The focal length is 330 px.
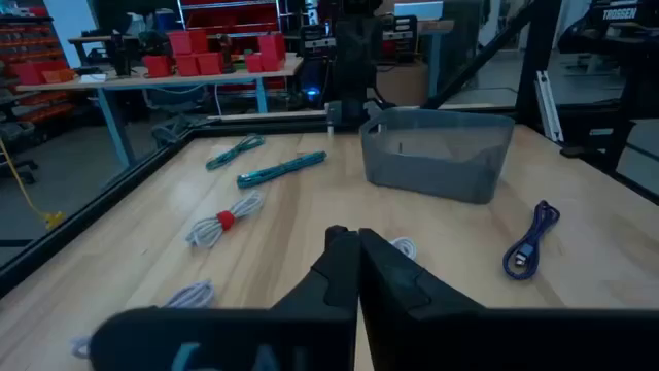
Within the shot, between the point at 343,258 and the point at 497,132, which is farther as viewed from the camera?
the point at 497,132

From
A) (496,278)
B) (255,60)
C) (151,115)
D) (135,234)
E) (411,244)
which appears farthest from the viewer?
(151,115)

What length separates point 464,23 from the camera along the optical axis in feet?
7.792

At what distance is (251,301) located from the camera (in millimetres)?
312

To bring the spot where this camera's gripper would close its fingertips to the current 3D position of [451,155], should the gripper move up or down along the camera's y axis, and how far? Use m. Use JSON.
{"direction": "up", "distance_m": 0.073}

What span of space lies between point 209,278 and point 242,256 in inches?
1.71

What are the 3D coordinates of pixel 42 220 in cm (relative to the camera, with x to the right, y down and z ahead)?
(-199.4, 21.5, 227.2)

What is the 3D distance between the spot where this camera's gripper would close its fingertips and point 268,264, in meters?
0.268

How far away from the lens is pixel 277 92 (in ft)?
11.617

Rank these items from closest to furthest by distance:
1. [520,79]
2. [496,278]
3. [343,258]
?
[343,258]
[496,278]
[520,79]

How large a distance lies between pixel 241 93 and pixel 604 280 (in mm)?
4195

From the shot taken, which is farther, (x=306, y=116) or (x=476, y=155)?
(x=306, y=116)

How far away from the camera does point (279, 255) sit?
0.371m

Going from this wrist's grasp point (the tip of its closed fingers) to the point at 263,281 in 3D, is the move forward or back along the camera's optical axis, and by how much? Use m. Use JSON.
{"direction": "forward", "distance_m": 0.226}

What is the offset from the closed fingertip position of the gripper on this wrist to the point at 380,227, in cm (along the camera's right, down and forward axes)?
(4.9, 2.8, 29.8)

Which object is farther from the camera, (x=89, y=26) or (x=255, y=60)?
(x=89, y=26)

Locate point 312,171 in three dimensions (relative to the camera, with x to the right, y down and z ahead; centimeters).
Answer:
(-3.3, -2.9, 56.7)

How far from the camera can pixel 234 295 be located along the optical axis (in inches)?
12.60

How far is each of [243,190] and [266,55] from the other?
177.5 centimetres

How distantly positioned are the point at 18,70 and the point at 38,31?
2.570 m

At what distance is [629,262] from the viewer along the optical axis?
329 mm

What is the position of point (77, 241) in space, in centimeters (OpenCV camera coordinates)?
(-32.2, 6.7, 41.7)

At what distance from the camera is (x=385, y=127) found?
1.830ft

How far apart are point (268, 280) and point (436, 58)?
219.8cm

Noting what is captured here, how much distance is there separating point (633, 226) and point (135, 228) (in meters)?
0.611

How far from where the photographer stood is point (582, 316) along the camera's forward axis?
0.035 metres

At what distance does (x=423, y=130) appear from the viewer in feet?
1.789
